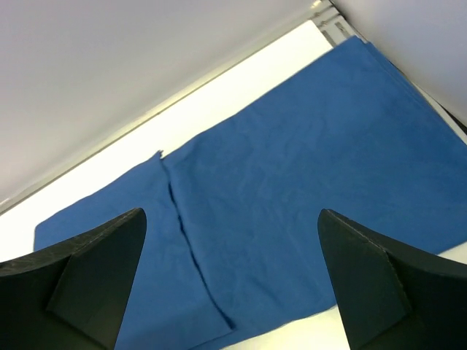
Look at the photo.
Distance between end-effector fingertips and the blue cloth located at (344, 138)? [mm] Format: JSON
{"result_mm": 372}
